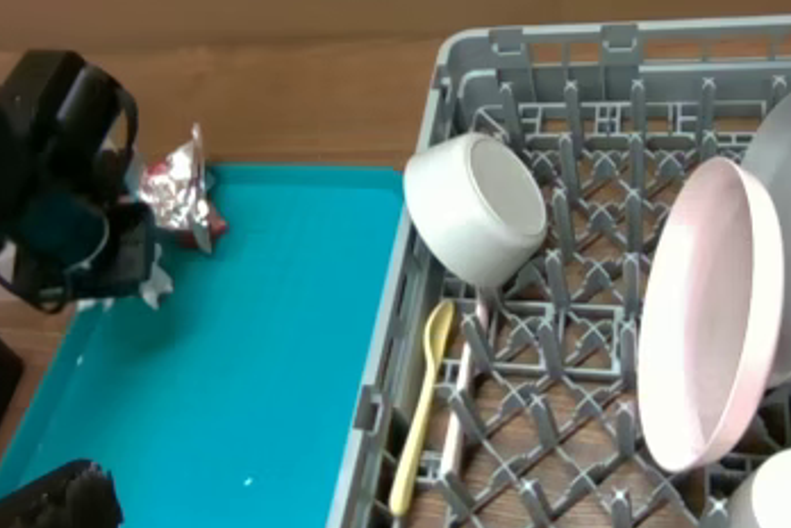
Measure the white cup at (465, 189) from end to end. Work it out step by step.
Real size ≈ 10.4 cm
Endpoints: (436, 146), (517, 267)
Apparent size = sqrt((517 - 436)^2 + (267 - 146)^2) = 146 px
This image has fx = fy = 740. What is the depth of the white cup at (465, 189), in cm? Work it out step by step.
Depth = focal length * real size / apparent size = 740 * 10.4 / 146 = 52.7 cm
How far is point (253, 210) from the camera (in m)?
0.71
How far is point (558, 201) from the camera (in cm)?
57.6
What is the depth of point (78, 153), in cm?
50.0
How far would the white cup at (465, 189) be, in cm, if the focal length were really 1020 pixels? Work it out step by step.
Depth = focal length * real size / apparent size = 1020 * 10.4 / 146 = 72.7 cm
